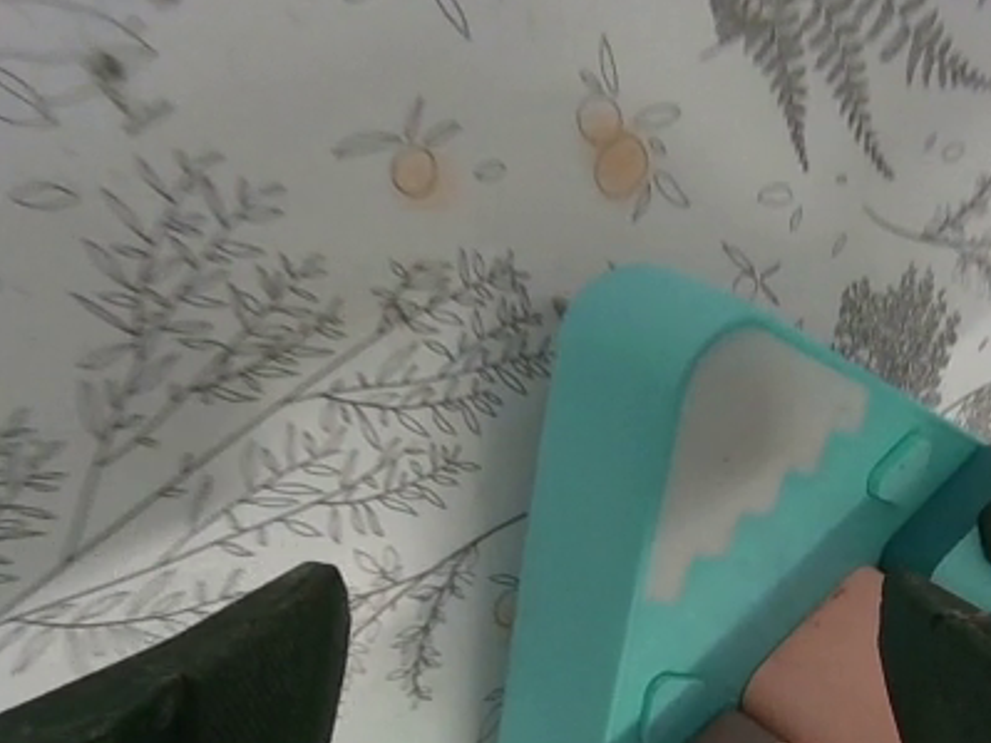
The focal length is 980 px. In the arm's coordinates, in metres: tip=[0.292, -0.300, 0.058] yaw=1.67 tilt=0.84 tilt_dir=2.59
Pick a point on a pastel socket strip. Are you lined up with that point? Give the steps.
Pastel socket strip: at (728, 468)
Where the gripper would land, going straight down: (522, 539)
Offset right in the image ≈ 0.026 m
Offset up in the image ≈ 0.015 m
Image right, in the arm's axes = (cos(yaw), sin(yaw)) = (cos(1.67), sin(1.67)) = (-0.099, 0.995)
Image up, in the arm's axes = (-sin(yaw), cos(yaw)) = (-0.995, -0.099)
Move = offset right · image right + offset up · image up = 0.026 · (-0.099, 0.995) + 0.015 · (-0.995, -0.099) = (-0.017, 0.024) m
Target = tip + move = (0.292, -0.300) + (-0.017, 0.024) = (0.275, -0.276) m
Length of the move = √((-0.017)² + 0.024²) = 0.029 m
Lined up (within 0.02 m)? 0.029 ≥ 0.02, so no
